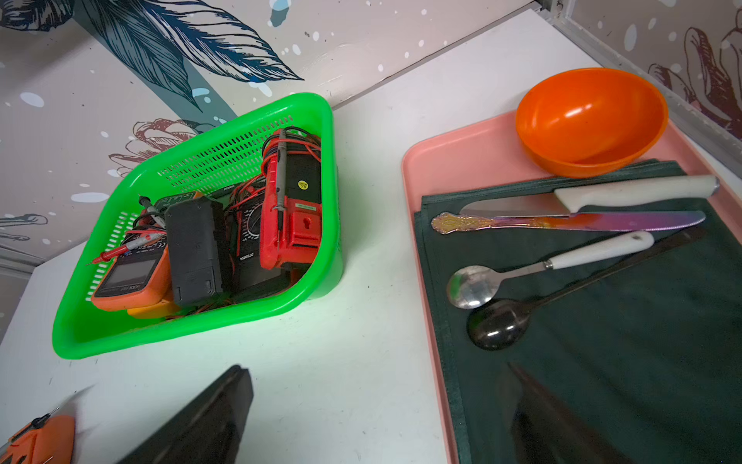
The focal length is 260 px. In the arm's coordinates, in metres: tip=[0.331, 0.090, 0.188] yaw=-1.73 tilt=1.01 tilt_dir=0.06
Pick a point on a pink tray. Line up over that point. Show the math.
Pink tray: at (477, 157)
Where the gripper would land: (433, 383)
Gap right in the image ≈ 0.077 m
Gap up in the image ≈ 0.230 m
Image right, in the arm's axes = (cos(yaw), sin(yaw)) = (cos(-1.73), sin(-1.73)) = (-0.159, -0.987)
Image up, in the arm's axes = (-sin(yaw), cos(yaw)) = (0.987, -0.159)
Move = gap right · image right + gap up · image up = 0.077 · (-0.159, -0.987) + 0.230 · (0.987, -0.159) = (0.215, -0.113) m
Goal = tip + move = (0.331, 0.090) + (0.215, -0.113) = (0.546, -0.023) m
Distance to move = √(0.215² + (-0.113)²) = 0.243 m
Lined up before moving (within 0.02 m)? 0.243 ≥ 0.02, so no
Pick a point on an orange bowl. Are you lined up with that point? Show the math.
Orange bowl: at (591, 118)
Where the gripper would land: (433, 383)
Gap right in the image ≈ 0.182 m
Gap up in the image ≈ 0.218 m
Image right, in the arm's axes = (cos(yaw), sin(yaw)) = (cos(-1.73), sin(-1.73)) = (-0.159, -0.987)
Image up, in the arm's axes = (-sin(yaw), cos(yaw)) = (0.987, -0.159)
Move = gap right · image right + gap up · image up = 0.182 · (-0.159, -0.987) + 0.218 · (0.987, -0.159) = (0.186, -0.214) m
Goal = tip + move = (0.331, 0.090) + (0.186, -0.214) = (0.517, -0.124) m
Distance to move = √(0.186² + (-0.214)²) = 0.284 m
Lined up (within 0.02 m)? 0.284 ≥ 0.02, so no
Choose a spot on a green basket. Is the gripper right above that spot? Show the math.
Green basket: at (215, 160)
Where the gripper would land: (433, 383)
Gap right in the image ≈ -0.295 m
Gap up in the image ≈ 0.276 m
Image right, in the arm's axes = (cos(yaw), sin(yaw)) = (cos(-1.73), sin(-1.73)) = (-0.159, -0.987)
Image up, in the arm's axes = (-sin(yaw), cos(yaw)) = (0.987, -0.159)
Move = gap right · image right + gap up · image up = -0.295 · (-0.159, -0.987) + 0.276 · (0.987, -0.159) = (0.319, 0.247) m
Goal = tip + move = (0.331, 0.090) + (0.319, 0.247) = (0.650, 0.337) m
Distance to move = √(0.319² + 0.247²) = 0.403 m
Lined up (within 0.02 m)? 0.403 ≥ 0.02, so no
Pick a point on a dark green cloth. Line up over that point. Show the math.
Dark green cloth: at (632, 348)
Where the gripper would land: (433, 383)
Gap right in the image ≈ 0.153 m
Gap up in the image ≈ 0.023 m
Image right, in the arm's axes = (cos(yaw), sin(yaw)) = (cos(-1.73), sin(-1.73)) = (-0.159, -0.987)
Image up, in the arm's axes = (-sin(yaw), cos(yaw)) = (0.987, -0.159)
Move = gap right · image right + gap up · image up = 0.153 · (-0.159, -0.987) + 0.023 · (0.987, -0.159) = (-0.002, -0.155) m
Goal = tip + move = (0.331, 0.090) + (-0.002, -0.155) = (0.329, -0.065) m
Distance to move = √((-0.002)² + (-0.155)²) = 0.155 m
Lined up before moving (within 0.02 m)? 0.155 ≥ 0.02, so no
